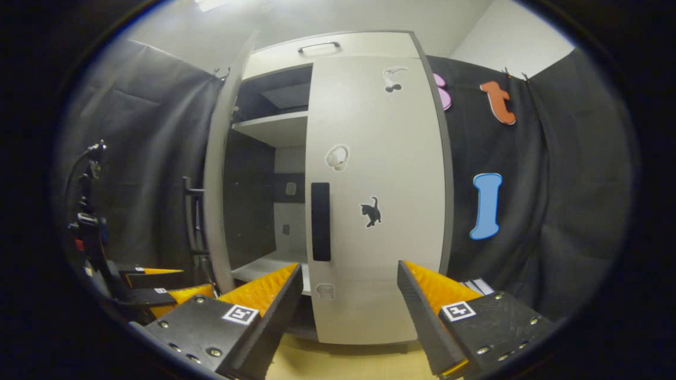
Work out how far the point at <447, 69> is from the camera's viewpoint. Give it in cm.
59.1
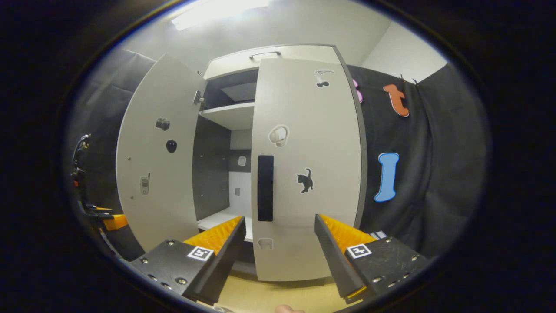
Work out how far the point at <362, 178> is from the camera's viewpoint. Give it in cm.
28.7
